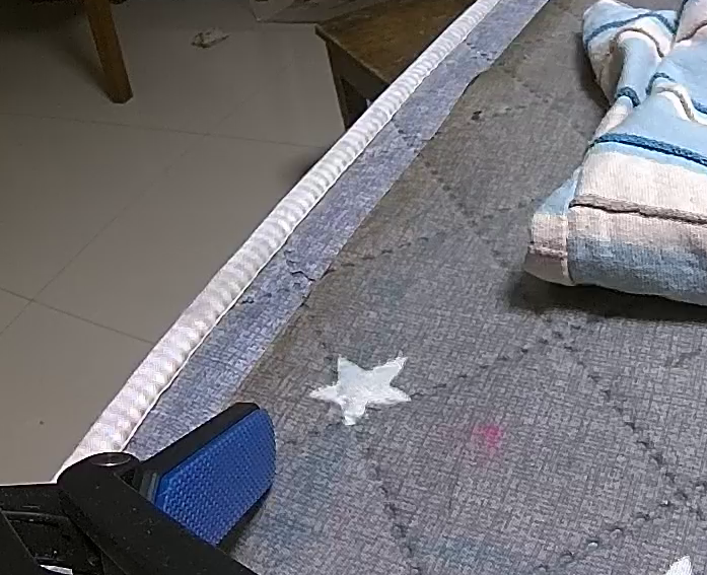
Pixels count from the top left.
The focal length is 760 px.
Q1. Find the distance between the grey star-print table at (514, 283) and the camera. (in inches) No need to be exact.
A1. 8

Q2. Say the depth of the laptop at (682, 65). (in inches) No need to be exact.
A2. no laptop in view

